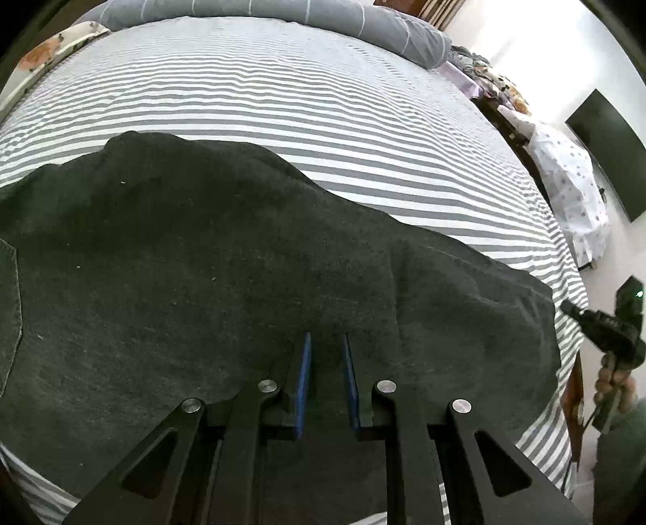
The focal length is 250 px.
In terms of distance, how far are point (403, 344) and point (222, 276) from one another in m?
0.10

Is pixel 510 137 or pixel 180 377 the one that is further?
pixel 510 137

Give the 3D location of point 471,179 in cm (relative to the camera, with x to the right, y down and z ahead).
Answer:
(21.3, -13.4, 29.7)

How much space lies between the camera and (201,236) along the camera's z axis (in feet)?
0.38

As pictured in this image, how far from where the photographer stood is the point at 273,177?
13.7 centimetres

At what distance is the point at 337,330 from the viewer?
0.12 meters

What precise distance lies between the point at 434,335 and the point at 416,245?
0.194ft

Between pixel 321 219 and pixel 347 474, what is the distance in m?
0.14

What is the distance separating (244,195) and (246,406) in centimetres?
10.6

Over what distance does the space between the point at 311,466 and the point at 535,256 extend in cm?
43.8

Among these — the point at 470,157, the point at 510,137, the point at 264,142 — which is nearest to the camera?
the point at 264,142

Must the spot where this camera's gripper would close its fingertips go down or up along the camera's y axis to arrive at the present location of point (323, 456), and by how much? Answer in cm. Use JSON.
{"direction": "down", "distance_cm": 4.9}

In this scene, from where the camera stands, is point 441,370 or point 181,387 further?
point 441,370

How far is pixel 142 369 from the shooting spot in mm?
83

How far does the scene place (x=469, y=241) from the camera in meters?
0.23

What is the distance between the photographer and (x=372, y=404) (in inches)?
2.73

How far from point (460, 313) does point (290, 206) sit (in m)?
0.13

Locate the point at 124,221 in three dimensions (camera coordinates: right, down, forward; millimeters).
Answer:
(-104, -26, 96)

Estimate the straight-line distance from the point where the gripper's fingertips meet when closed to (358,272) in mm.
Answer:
39

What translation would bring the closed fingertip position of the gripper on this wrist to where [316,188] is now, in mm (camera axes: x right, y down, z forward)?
(-5, -87, 19)

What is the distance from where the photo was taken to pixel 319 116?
0.23 m

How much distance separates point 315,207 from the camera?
0.14 meters

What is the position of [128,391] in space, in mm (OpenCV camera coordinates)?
(-89, 54, 76)

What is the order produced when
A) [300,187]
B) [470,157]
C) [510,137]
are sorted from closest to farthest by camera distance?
[300,187]
[470,157]
[510,137]

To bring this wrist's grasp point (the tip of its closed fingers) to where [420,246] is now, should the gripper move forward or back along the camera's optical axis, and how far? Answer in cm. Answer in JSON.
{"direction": "forward", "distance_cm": 2.5}

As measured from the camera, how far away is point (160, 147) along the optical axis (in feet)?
0.34
